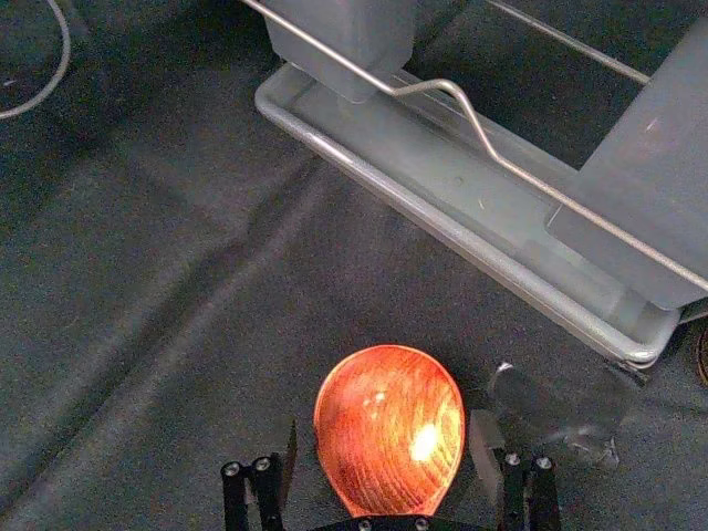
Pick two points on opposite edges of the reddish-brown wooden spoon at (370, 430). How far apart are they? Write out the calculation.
True size ≈ 5.8 cm
Endpoints: (315, 432), (464, 428)
Apparent size = sqrt((464 - 315)^2 + (432 - 428)^2) = 149 px
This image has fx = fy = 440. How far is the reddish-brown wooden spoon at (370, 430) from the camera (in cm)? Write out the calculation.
Distance from the camera = focal length * true size / apparent size = 440 * 5.8 / 149 = 17.1 cm
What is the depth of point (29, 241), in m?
0.232
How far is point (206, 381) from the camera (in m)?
0.203
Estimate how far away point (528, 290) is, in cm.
19.9
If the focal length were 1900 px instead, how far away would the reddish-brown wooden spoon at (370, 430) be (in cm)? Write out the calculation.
Distance from the camera = focal length * true size / apparent size = 1900 * 5.8 / 149 = 74.0 cm
